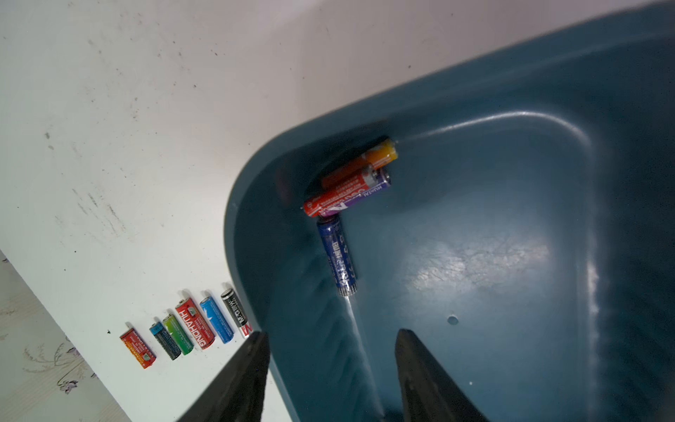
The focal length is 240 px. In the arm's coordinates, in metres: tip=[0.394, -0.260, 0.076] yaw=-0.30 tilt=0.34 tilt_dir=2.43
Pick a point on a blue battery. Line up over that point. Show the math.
Blue battery: pixel (338, 255)
Going straight down, the gripper lands at: (365, 259)
Offset right in the image ≈ -0.016 m
Offset up in the image ≈ 0.004 m
Image right, in the arm's axes = (cos(yaw), sin(yaw)) = (cos(-0.30), sin(-0.30)) = (0.955, -0.296)
Image up, in the arm's axes = (-sin(yaw), cos(yaw)) = (0.296, 0.955)
Move = offset right · image right + offset up · image up = -0.016 · (0.955, -0.296) + 0.004 · (0.296, 0.955) = (-0.014, 0.009) m
New position = tip + move = (0.394, -0.260) + (-0.014, 0.009) = (0.380, -0.251) m
Length of the move = √((-0.014)² + 0.009²) = 0.017 m
Lined up already (within 0.02 m)? 0.017 < 0.02, so yes
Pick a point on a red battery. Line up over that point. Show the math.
Red battery: pixel (343, 197)
Going straight down, the gripper lands at: (365, 259)
Offset right in the image ≈ -0.011 m
Offset up in the image ≈ 0.042 m
Image right, in the arm's axes = (cos(yaw), sin(yaw)) = (cos(-0.30), sin(-0.30)) = (0.955, -0.296)
Image up, in the arm's axes = (-sin(yaw), cos(yaw)) = (0.296, 0.955)
Move = offset right · image right + offset up · image up = -0.011 · (0.955, -0.296) + 0.042 · (0.296, 0.955) = (0.002, 0.043) m
New position = tip + move = (0.394, -0.260) + (0.002, 0.043) = (0.396, -0.217) m
Length of the move = √(0.002² + 0.043²) = 0.043 m
Lined up already (within 0.02 m)? 0.043 ≥ 0.02, so no
